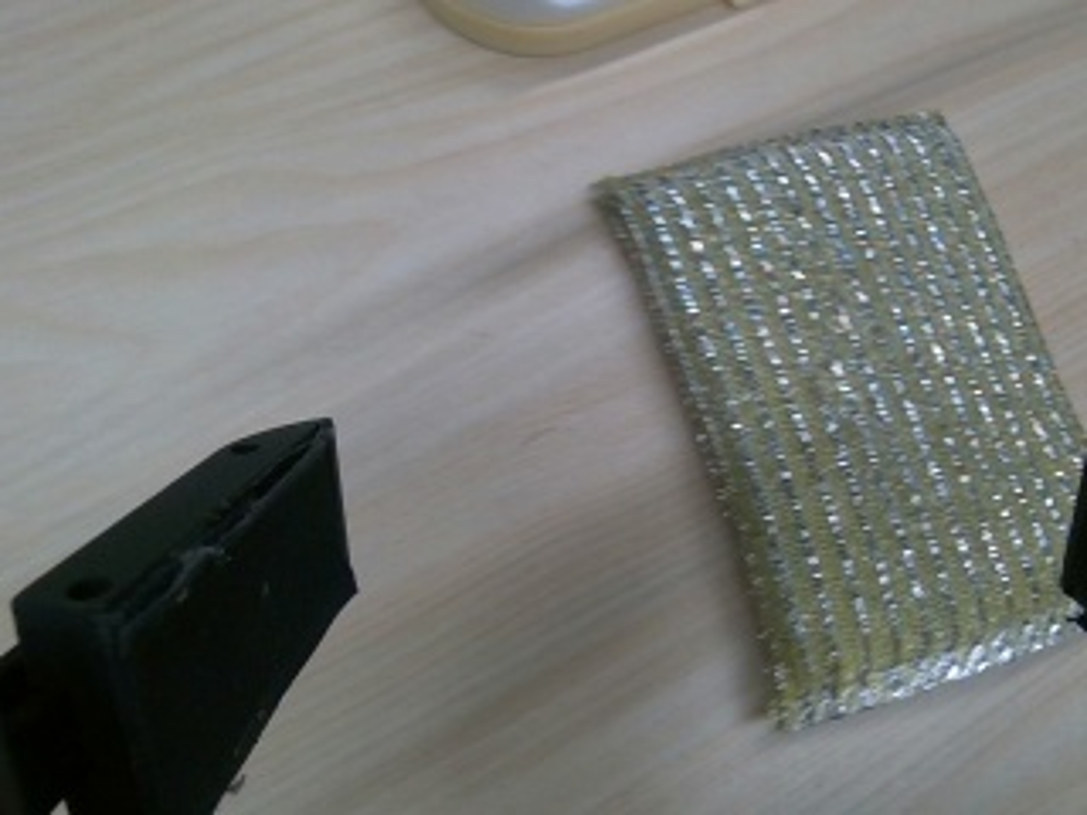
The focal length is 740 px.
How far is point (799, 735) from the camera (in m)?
0.156
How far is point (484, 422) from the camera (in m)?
0.164
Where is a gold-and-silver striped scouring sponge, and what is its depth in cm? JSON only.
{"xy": [891, 436], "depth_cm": 17.3}
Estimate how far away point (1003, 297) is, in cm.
18.7
